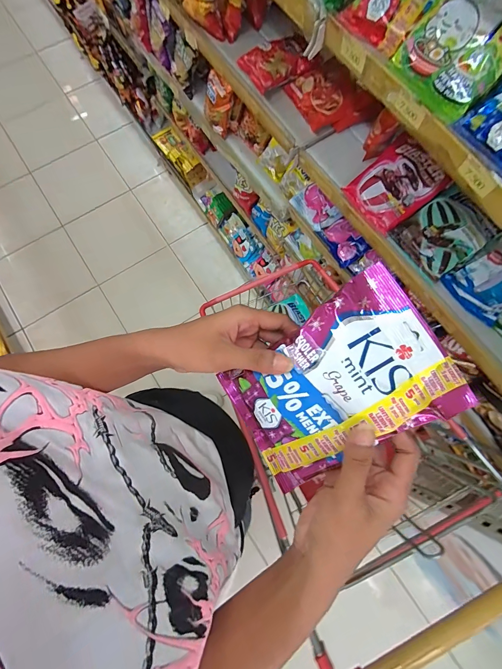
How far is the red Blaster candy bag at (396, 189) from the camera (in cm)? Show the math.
Opposite edges: (363, 217), (429, 155)
Physical size ≈ 18.6 cm
Size in the image = √((429 − 363)² + (217 − 155)²) = 91 px
Focal length ≈ 310 px
Distance = focal length × physical size ÷ size in the image = 310 × 18.6 ÷ 91 = 63.4 cm
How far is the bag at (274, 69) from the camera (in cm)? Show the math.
Opposite edges: (243, 72), (301, 42)
Physical size ≈ 14.9 cm
Size in the image = √((301 − 243)² + (72 − 42)²) = 65 px
Distance = focal length × physical size ÷ size in the image = 310 × 14.9 ÷ 65 = 71.1 cm
